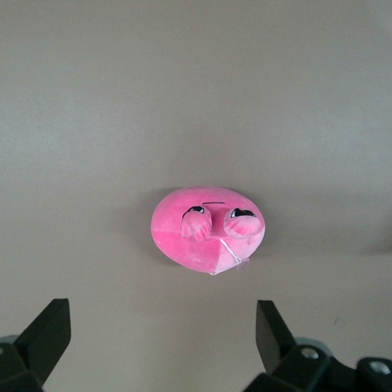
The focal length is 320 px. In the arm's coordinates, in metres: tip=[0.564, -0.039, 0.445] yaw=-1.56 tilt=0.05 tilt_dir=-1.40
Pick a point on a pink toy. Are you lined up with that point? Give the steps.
Pink toy: pixel (207, 231)
Where the gripper would land: (166, 221)
Error right in the image ≈ 0.059 m
Error up in the image ≈ -0.007 m
Image right, in the arm's axes = (cos(yaw), sin(yaw)) = (cos(-1.56), sin(-1.56)) = (0.011, -1.000)
Image up, in the arm's axes = (-sin(yaw), cos(yaw)) = (1.000, 0.011)
Move = error right × image right + error up × image up = 0.059 × (0.011, -1.000) + (-0.007) × (1.000, 0.011) = (-0.006, -0.059) m
New position = tip + move = (0.564, -0.039) + (-0.006, -0.059) = (0.558, -0.098) m
Length of the move = √((-0.006)² + (-0.059)²) = 0.059 m
Lined up (within 0.02 m)? 0.059 ≥ 0.02, so no
